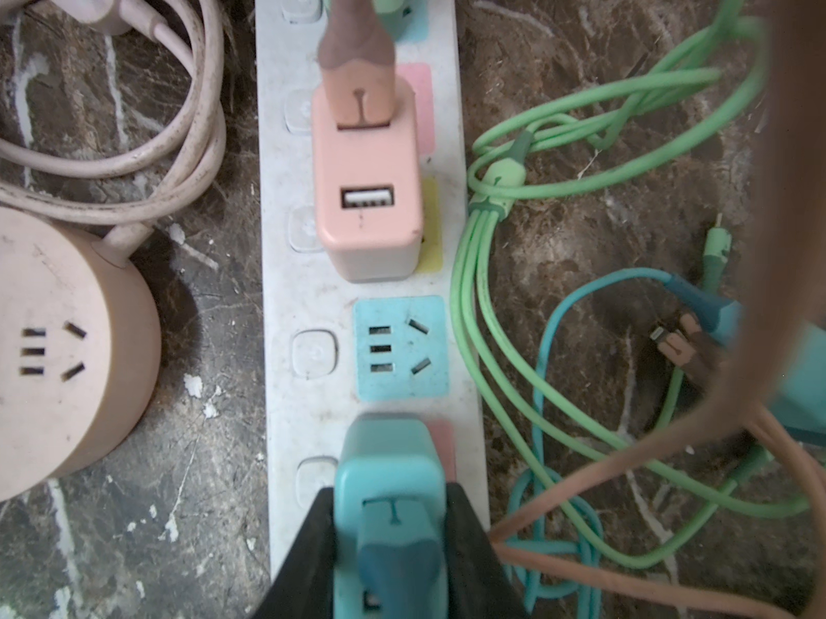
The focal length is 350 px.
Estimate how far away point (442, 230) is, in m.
0.13
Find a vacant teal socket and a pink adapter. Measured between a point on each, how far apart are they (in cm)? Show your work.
Vacant teal socket: at (399, 348), depth ≈ 12.5 cm
Pink adapter: at (367, 197), depth ≈ 8.2 cm
Gap in the image plane ≈ 3.9 cm
Depth gap = 12.5 − 8.2 = 4.3 cm
Distance = √(gap in the image plane² + depth gap²) = √(3.9² + 4.3²) = 5.8 cm
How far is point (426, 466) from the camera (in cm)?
7.5
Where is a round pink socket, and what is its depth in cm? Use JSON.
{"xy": [3, 354], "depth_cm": 12.2}
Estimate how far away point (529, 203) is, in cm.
16.1
